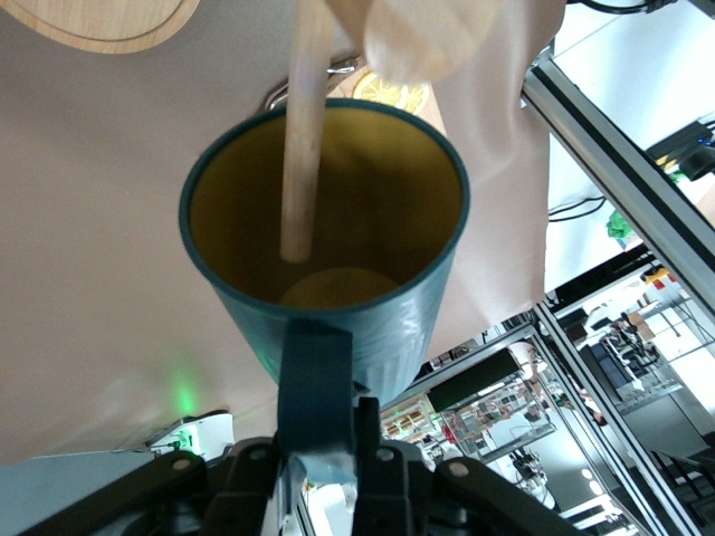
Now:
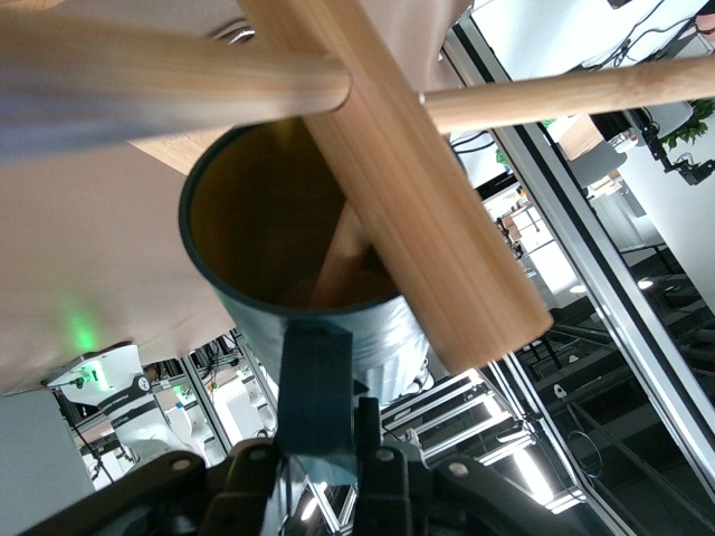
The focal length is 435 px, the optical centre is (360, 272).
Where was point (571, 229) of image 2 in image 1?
[694, 258]
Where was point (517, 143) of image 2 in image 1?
[614, 170]
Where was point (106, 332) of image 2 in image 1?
[205, 396]
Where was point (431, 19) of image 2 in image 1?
[508, 60]
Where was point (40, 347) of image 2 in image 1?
[146, 401]
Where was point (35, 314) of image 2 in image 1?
[142, 361]
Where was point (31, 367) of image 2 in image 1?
[138, 423]
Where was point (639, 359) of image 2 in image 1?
out of view
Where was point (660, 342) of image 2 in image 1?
out of view
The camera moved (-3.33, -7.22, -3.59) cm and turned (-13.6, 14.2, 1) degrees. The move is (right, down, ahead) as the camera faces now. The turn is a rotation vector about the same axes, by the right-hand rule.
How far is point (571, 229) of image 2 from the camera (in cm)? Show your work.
Same point in image 1: (694, 258)
Lens distortion: small
With the camera's turn undone = (694, 258) rotated by (13.6, -14.2, -1) degrees = (554, 156)
Parallax in y = 156 - 229 = -73 px
Pixels from centre = 156 - 272 = -116 px
Depth = (focal length * move down - pixels from centre * move ahead) / parallax = (435 * (-7.22) - (-116) * (-3.59)) / (-73) = (-3140.7 - 416.44) / (-73) = -3557.14 / (-73) = 48.7 cm
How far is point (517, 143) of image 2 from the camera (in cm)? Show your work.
Same point in image 1: (614, 170)
Lens distortion: small
With the camera's turn undone = (614, 170) rotated by (13.6, -14.2, -1) degrees = (497, 66)
Parallax in y = 66 - 143 = -77 px
Pixels from centre = 66 - 272 = -206 px
Depth = (focal length * move down - pixels from centre * move ahead) / parallax = (435 * (-7.22) - (-206) * (-3.59)) / (-77) = (-3140.7 - 739.54) / (-77) = -3880.24 / (-77) = 50.4 cm
